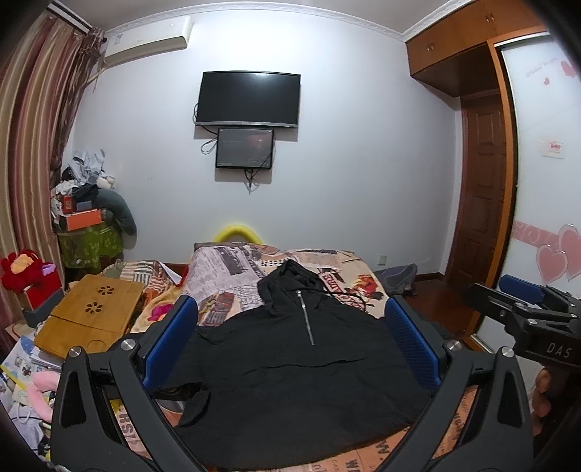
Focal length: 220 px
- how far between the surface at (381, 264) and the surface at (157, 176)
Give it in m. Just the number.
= 2.039
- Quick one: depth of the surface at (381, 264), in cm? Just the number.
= 192.8
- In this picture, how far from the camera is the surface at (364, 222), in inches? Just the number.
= 70.3
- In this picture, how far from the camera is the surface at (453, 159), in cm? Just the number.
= 177.2
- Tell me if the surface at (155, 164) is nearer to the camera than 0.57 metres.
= no
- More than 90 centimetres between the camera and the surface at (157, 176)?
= yes
